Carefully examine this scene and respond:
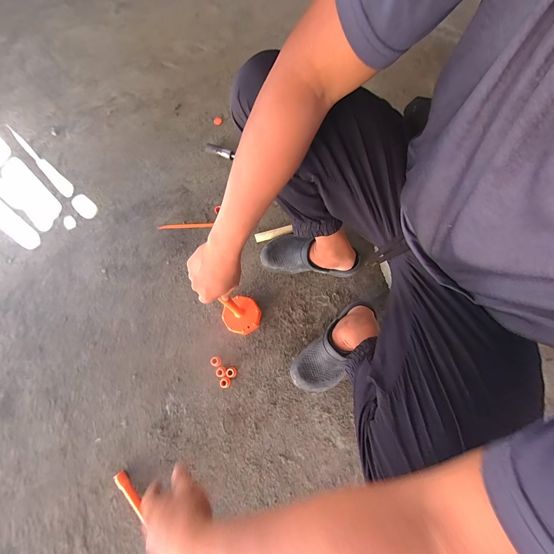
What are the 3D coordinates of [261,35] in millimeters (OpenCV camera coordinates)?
(-60, -956, 1034)

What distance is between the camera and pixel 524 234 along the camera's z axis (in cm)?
22.6

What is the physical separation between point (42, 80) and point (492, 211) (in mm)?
1465

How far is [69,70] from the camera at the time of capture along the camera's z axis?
0.996 metres

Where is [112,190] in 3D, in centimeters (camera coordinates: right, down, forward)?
(-54.3, -28.6, 86.5)

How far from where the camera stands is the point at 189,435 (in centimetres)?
68.4

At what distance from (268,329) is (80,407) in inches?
21.52

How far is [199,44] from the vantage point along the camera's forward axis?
3.332ft

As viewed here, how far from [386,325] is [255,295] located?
0.427 metres

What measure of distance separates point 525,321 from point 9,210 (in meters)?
1.281

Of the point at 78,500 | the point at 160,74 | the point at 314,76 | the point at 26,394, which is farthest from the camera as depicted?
the point at 160,74

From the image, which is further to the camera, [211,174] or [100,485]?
[211,174]

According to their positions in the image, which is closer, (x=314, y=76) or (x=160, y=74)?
(x=314, y=76)

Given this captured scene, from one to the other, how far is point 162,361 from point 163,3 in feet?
4.600

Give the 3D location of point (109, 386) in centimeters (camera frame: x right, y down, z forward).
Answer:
(-46.1, 30.2, 72.0)

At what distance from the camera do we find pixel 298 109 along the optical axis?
276 millimetres

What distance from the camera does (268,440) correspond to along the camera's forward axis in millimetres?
677

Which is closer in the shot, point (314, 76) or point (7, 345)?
point (314, 76)

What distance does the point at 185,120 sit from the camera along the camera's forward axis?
937 mm

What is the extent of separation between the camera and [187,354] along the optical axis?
73.7 centimetres

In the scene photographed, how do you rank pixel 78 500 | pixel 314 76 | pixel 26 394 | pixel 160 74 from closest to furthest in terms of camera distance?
pixel 314 76, pixel 78 500, pixel 26 394, pixel 160 74

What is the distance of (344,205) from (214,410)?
611 millimetres

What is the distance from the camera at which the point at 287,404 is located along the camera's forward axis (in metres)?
0.697
